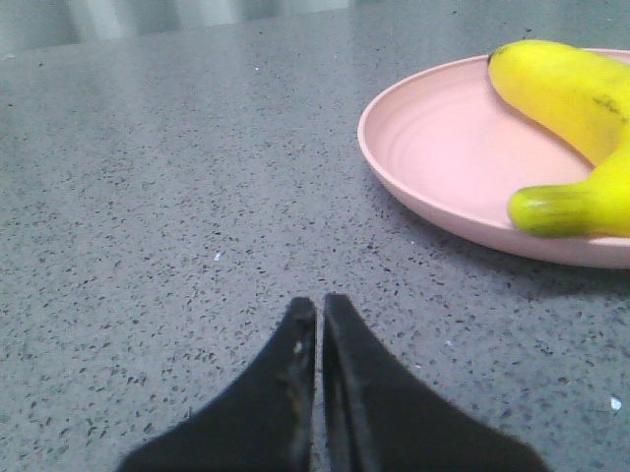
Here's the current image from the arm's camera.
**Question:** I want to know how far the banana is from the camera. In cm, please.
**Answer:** 23.0 cm

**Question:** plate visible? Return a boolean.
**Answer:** true

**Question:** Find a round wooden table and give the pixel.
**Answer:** I don't see any round wooden table in this image.

